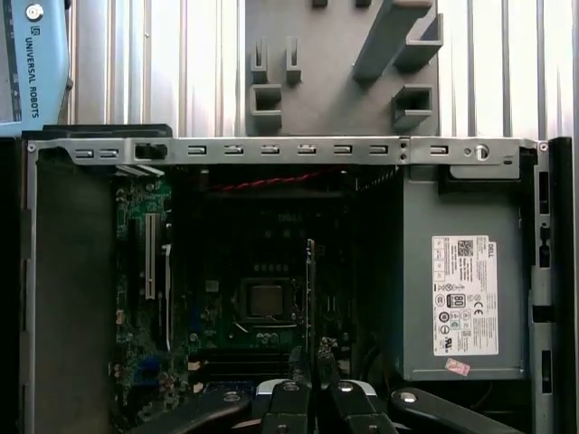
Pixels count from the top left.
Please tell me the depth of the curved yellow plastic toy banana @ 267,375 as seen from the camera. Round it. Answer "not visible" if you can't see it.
not visible

Locate the processor and estimate the distance from the camera (inches). Answer "not visible" if you can't see it.
266,303, 14 inches

Can you see the motherboard?
yes

